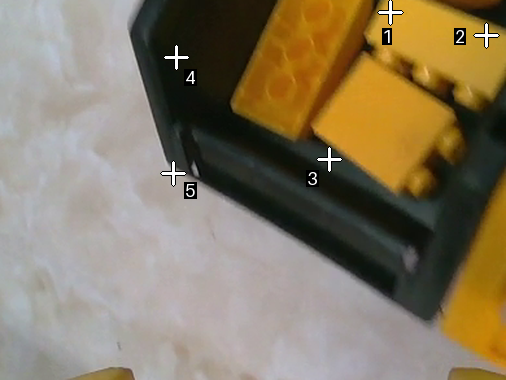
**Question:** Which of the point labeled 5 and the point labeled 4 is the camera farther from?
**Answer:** the point labeled 5

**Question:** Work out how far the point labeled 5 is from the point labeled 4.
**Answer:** 83 mm

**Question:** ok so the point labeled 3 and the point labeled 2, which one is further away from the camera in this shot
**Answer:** the point labeled 3

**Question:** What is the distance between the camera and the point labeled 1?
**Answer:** 170 mm

